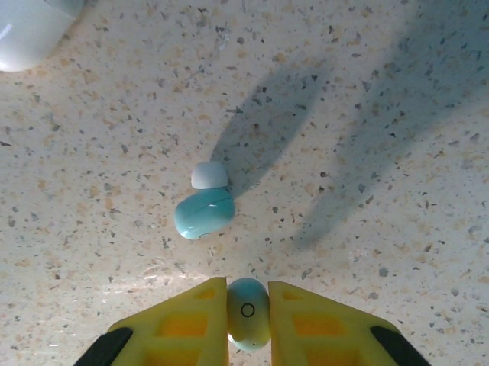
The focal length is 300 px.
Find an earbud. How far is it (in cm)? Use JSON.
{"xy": [208, 210], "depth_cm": 9.5}
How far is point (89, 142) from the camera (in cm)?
10.7
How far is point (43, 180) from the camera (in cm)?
11.1
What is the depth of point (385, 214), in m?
0.11
